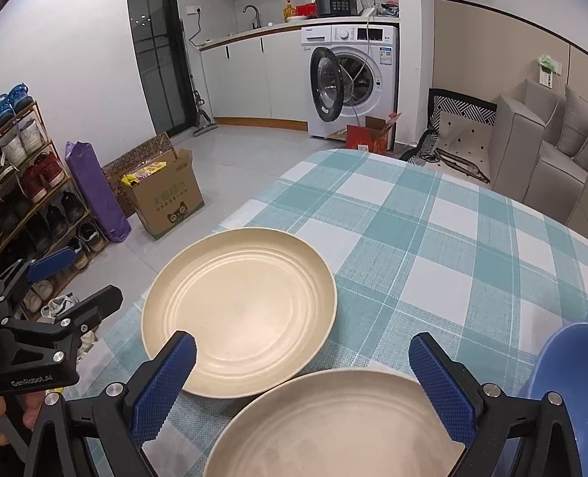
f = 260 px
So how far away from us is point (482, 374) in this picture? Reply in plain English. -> Looking through the camera, point (482, 374) is about 16.8 centimeters away.
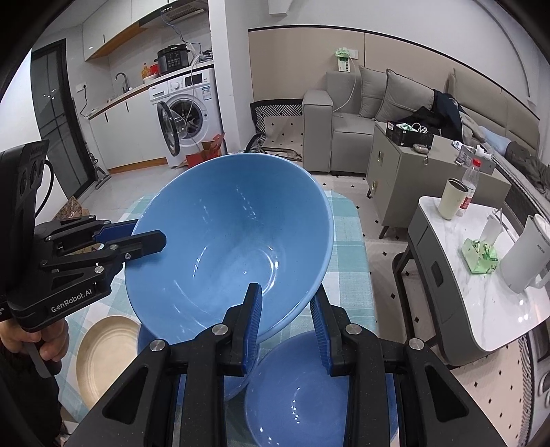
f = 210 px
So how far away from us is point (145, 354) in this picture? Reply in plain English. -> Looking through the camera, point (145, 354) is about 5.7 centimeters away.
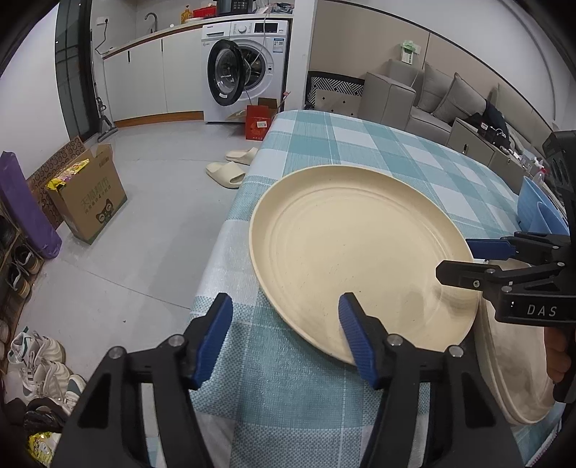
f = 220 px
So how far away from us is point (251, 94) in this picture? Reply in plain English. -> Looking through the camera, point (251, 94) is about 130.3 centimeters away.
